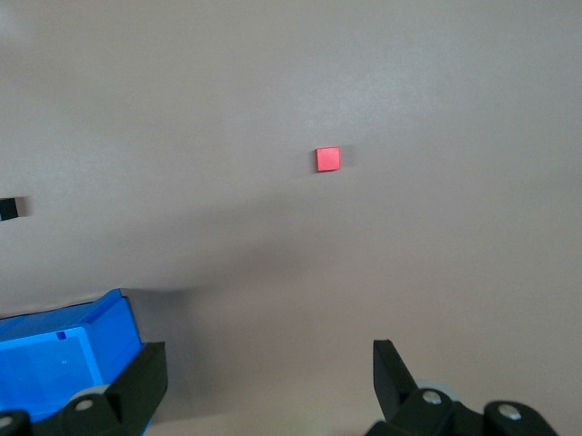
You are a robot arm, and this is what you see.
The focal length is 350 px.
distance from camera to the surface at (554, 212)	57.6 centimeters
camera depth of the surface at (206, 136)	57.8 centimeters
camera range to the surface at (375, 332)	63.6 centimeters
